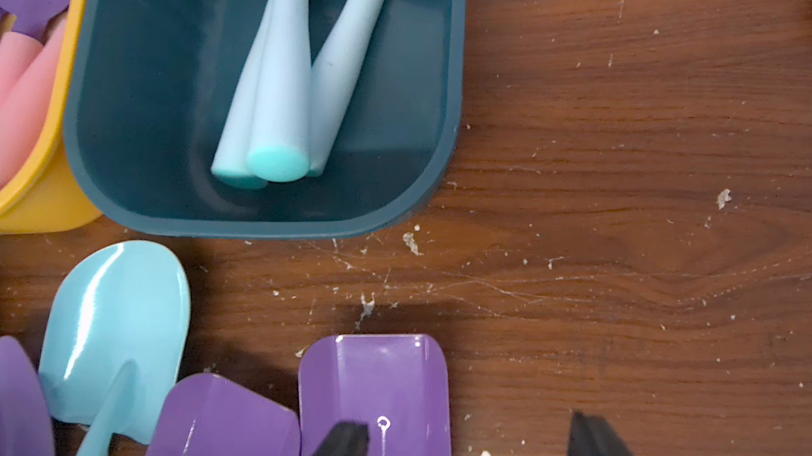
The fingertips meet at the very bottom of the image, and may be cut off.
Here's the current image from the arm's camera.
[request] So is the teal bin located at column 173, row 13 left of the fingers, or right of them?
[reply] left
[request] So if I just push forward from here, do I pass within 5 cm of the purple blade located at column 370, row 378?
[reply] No.
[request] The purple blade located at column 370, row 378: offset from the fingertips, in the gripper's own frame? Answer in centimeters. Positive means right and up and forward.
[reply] [-4.2, -8.1, 9.1]
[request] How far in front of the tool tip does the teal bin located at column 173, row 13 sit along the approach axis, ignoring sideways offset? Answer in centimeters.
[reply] 19.2
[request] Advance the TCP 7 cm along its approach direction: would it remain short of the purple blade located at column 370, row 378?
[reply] Yes.
